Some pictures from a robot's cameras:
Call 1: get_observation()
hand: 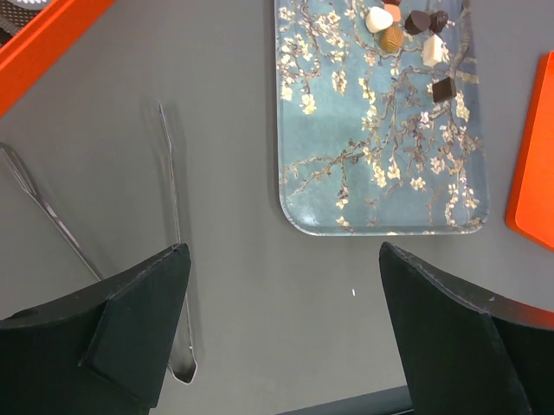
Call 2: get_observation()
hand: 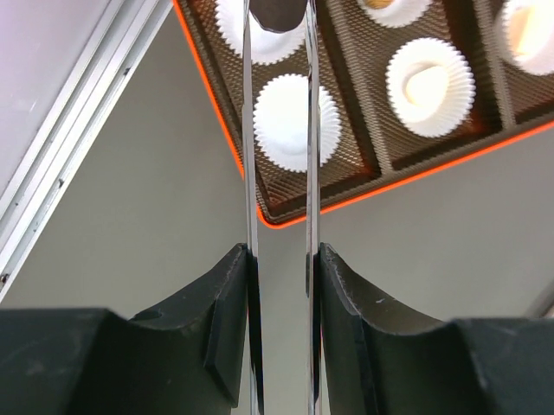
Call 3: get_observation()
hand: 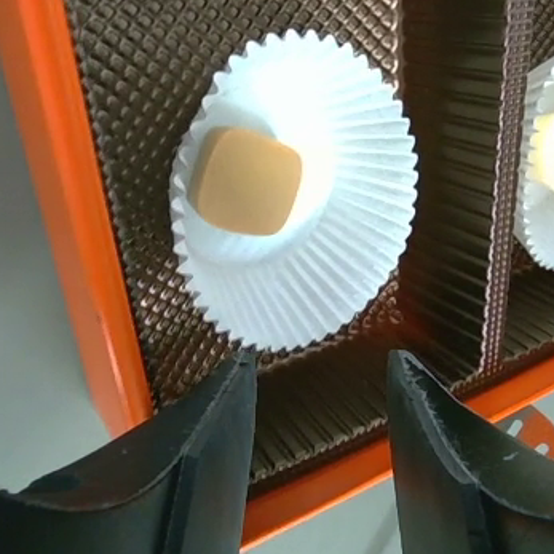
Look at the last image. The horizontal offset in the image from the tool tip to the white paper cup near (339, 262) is 0.2 inches right.
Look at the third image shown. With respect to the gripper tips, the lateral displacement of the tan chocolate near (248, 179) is 0.7 inches left.
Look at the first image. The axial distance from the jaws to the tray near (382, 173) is 9.0 inches.
